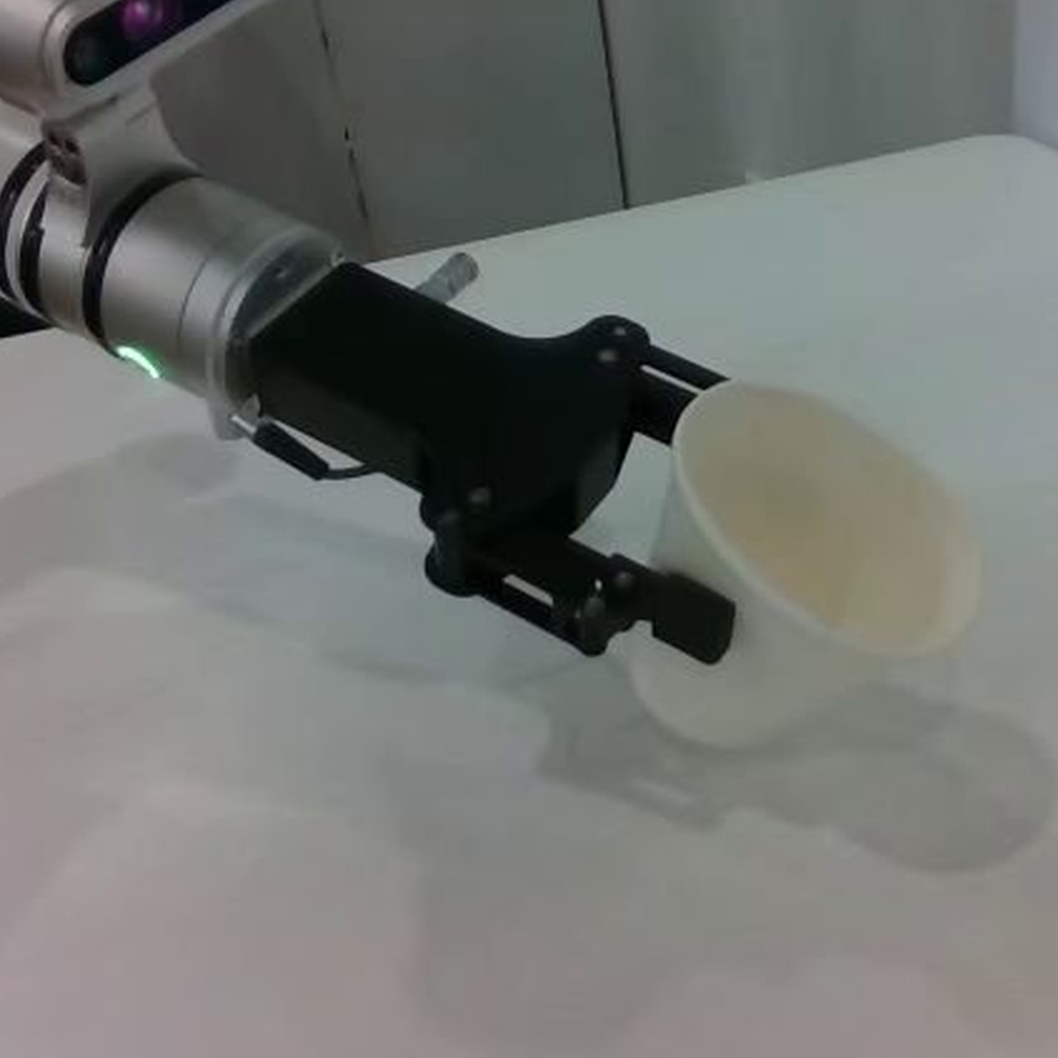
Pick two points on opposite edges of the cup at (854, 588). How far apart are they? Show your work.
Real size ≈ 7.9 cm
Endpoints: (653, 546), (974, 614)
Size in pixels = √((974 - 653)² + (614 - 546)²) = 328 px
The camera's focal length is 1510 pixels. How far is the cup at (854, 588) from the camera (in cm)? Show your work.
Distance from the camera = focal length × real size / size in pixels = 1510 × 7.9 / 328 = 36.4 cm
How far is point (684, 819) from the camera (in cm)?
40.0
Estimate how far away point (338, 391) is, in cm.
35.3
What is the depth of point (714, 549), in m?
0.345
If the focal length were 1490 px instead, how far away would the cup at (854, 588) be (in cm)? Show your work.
Distance from the camera = focal length × real size / size in pixels = 1490 × 7.9 / 328 = 35.9 cm
